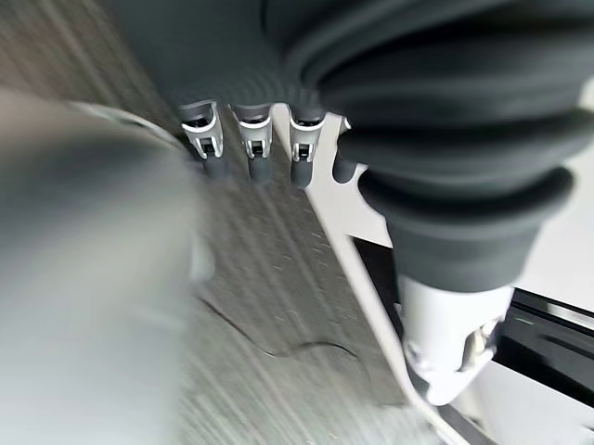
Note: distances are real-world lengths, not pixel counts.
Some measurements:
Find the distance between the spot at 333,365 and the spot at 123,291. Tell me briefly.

The distance is about 893 mm.

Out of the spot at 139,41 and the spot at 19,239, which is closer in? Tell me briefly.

The spot at 139,41, it seems.

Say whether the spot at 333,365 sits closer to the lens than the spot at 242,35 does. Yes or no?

no

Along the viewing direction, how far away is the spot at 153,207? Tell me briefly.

Close to 166 mm.

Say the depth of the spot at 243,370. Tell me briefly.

809 mm or so.

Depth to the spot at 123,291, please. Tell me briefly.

Approximately 143 mm.

